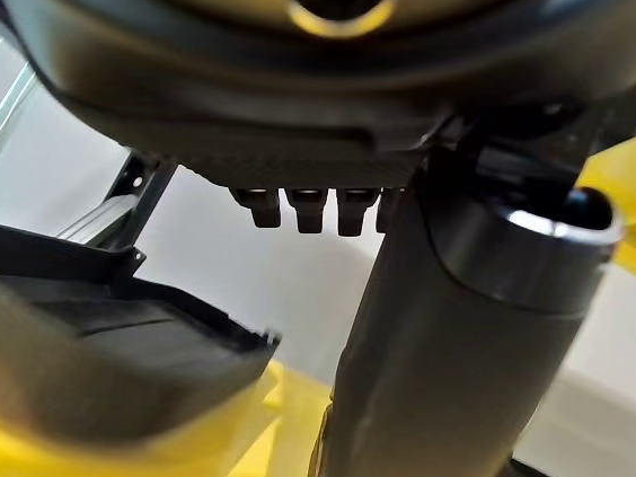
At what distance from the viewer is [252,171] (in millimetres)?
82

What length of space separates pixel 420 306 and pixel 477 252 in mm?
14

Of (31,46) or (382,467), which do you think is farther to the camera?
(382,467)

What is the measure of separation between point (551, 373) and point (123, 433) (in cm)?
14.4

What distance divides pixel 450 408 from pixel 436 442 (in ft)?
0.035

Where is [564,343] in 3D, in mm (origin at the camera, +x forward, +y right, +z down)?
(59, 44, 19)

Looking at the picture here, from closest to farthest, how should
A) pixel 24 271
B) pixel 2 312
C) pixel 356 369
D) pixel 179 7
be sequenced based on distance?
pixel 179 7
pixel 356 369
pixel 2 312
pixel 24 271

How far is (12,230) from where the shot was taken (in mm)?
181

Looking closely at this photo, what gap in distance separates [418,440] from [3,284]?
0.200 m

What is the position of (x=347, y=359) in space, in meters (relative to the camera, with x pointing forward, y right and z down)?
(0.079, 0.007, 0.029)

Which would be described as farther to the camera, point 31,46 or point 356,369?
point 356,369

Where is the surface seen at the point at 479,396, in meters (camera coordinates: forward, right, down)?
(0.065, 0.032, 0.031)

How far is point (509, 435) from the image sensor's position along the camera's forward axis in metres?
0.068

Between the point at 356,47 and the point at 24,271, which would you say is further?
the point at 24,271

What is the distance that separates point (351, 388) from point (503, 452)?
3.6cm

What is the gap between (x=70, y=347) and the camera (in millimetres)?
118

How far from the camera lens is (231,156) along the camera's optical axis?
70 millimetres

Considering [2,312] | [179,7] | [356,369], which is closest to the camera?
[179,7]

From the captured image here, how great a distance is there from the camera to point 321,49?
0.160ft

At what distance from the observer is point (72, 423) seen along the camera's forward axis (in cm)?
11.7

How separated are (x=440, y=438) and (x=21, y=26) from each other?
0.338 ft

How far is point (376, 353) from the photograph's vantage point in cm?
7.1

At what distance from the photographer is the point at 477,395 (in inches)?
2.56
